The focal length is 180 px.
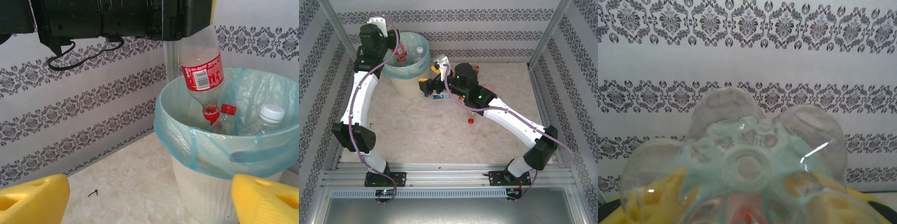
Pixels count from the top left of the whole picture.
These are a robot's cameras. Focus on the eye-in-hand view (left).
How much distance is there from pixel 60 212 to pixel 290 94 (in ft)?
1.369

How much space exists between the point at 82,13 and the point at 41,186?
0.157 m

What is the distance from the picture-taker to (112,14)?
0.599 feet

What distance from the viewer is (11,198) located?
0.071 meters

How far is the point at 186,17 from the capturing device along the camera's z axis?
207 mm

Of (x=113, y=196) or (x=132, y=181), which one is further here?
(x=132, y=181)

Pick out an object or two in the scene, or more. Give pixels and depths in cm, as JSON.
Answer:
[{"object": "red-cap bottle", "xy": [227, 112], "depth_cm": 37.4}, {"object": "white-cap bottle", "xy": [271, 114], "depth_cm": 26.9}, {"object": "bin", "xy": [196, 186], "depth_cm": 35.8}]

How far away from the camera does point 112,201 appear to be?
51.9 cm

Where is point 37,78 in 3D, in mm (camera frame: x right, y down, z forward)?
(-315, -101, 513)

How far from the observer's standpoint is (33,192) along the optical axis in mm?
71

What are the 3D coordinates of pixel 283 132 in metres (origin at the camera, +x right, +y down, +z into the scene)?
(0.180, 0.025, 0.243)

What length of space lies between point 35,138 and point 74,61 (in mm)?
273

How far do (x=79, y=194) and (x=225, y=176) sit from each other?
44.6 centimetres

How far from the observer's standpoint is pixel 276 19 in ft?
1.356

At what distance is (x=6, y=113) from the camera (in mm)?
502

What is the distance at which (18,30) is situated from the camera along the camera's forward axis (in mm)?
145

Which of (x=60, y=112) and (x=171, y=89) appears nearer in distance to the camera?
(x=171, y=89)

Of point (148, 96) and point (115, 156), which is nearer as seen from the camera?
point (115, 156)
